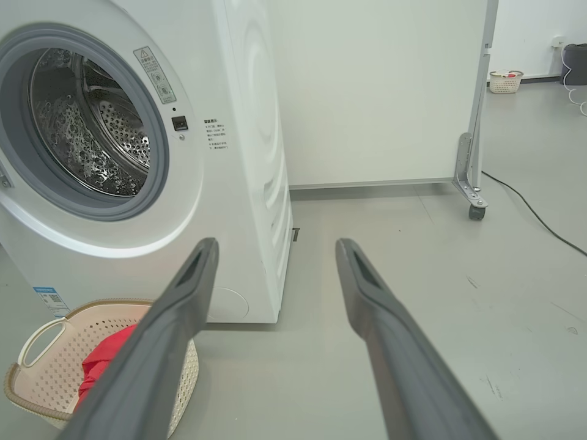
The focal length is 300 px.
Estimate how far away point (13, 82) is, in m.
0.479
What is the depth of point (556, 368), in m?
0.487
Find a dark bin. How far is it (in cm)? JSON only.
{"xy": [581, 54], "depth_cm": 193.9}
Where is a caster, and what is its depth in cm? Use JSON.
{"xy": [476, 211], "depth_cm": 88.1}
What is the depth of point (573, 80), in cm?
204.9
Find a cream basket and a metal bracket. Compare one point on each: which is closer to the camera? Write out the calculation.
Cream basket: at (43, 381), depth: about 51.0 cm
Metal bracket: at (465, 141), depth: about 93.0 cm
Compare the depths: 51.0 < 93.0
Closer to the camera: cream basket
